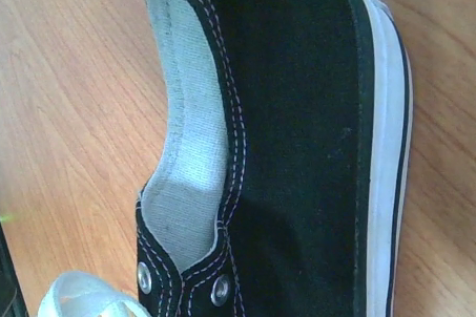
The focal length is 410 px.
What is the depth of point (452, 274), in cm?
11.7
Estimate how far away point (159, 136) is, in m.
0.214
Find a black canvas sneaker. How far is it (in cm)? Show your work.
Position in the image: (269, 209)
Opposite edges: (139, 197), (402, 209)
Size in the image = sqrt((402 - 139)^2 + (209 - 197)^2) = 263 px
Physical size: about 8.0 cm
Distance from the camera = focal length * physical size / size in the image = 410 * 8.0 / 263 = 12.5 cm
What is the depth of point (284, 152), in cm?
11.9
